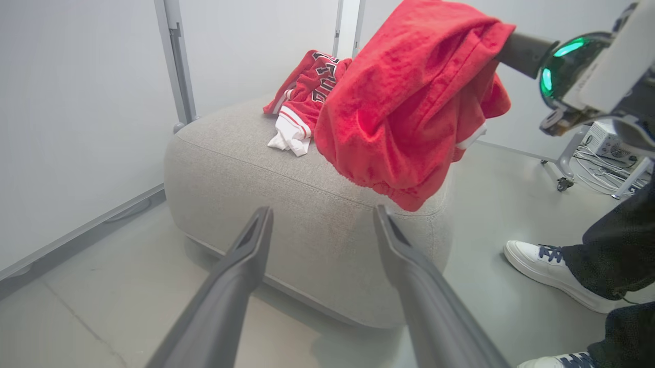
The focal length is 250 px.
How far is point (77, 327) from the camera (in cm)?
42.8
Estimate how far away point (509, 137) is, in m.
1.127
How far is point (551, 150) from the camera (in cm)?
107.4
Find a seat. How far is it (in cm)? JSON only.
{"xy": [307, 214], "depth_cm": 34.8}
